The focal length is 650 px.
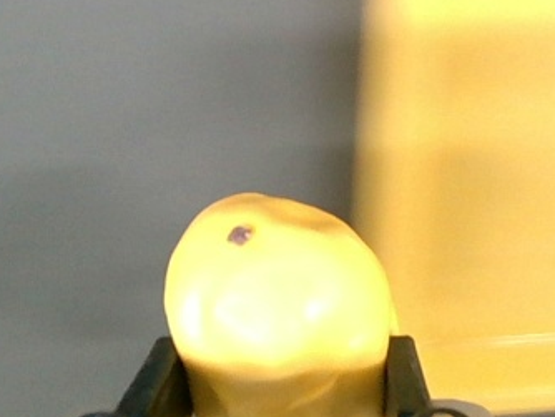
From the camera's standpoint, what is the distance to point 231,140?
0.287 meters

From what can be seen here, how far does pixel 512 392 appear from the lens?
32.8 centimetres

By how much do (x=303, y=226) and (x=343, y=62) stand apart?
5.92 inches

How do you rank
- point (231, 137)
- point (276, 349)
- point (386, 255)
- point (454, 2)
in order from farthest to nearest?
point (386, 255), point (231, 137), point (454, 2), point (276, 349)

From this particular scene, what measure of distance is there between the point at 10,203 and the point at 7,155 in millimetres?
22

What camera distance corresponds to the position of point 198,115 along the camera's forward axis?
0.923 feet

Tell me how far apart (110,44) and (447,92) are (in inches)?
5.75

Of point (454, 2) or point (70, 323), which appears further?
point (70, 323)

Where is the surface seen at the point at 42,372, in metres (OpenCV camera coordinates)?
(-0.114, 0.079, 0.329)

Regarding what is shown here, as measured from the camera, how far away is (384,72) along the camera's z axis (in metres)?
0.274

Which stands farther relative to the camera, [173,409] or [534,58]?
[534,58]

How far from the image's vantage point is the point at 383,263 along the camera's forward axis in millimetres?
312

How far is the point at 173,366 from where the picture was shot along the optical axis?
151 mm

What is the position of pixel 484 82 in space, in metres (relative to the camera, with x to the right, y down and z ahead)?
(0.092, -0.056, 0.278)

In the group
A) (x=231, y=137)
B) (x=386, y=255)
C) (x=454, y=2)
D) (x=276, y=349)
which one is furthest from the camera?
(x=386, y=255)

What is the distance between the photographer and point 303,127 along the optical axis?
28.6cm

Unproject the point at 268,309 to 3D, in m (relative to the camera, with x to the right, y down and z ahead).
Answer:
(-0.002, 0.021, 0.136)

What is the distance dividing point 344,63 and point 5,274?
0.595 feet

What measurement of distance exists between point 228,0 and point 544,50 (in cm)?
14.1

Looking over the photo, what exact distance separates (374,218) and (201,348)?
173mm

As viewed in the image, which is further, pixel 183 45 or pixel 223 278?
pixel 183 45

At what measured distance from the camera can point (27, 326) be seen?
1.044 ft

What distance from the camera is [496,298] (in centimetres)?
32.7
